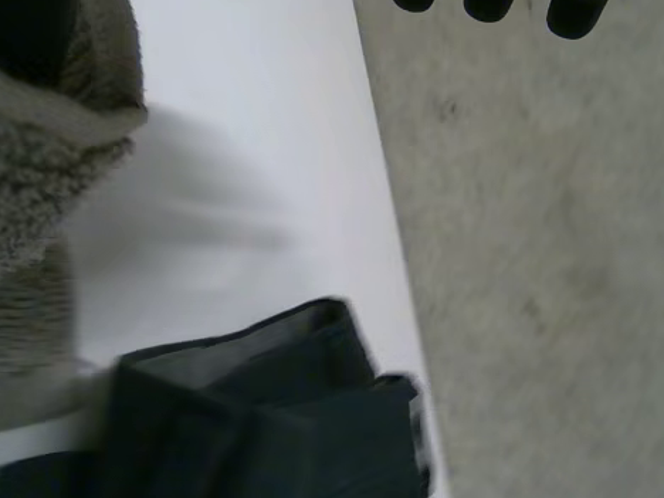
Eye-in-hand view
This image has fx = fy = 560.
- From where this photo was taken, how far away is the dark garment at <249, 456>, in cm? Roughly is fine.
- 12 cm
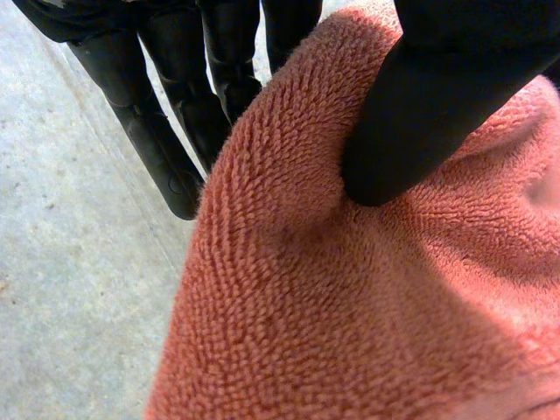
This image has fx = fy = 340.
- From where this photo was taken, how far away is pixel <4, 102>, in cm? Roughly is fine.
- 57 cm
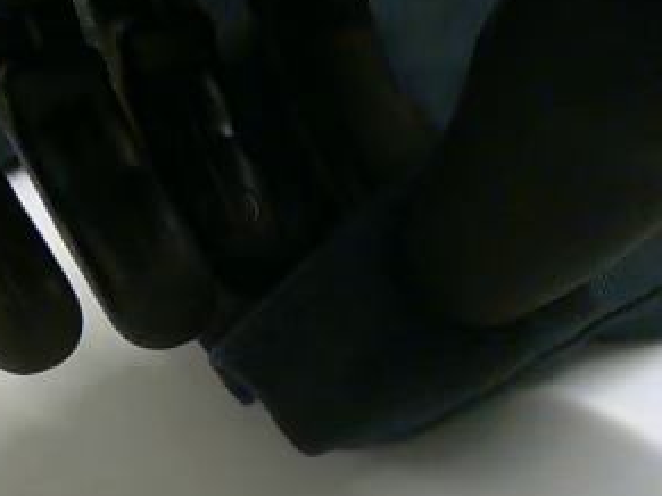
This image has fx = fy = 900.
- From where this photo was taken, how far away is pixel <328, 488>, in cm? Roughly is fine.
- 13 cm
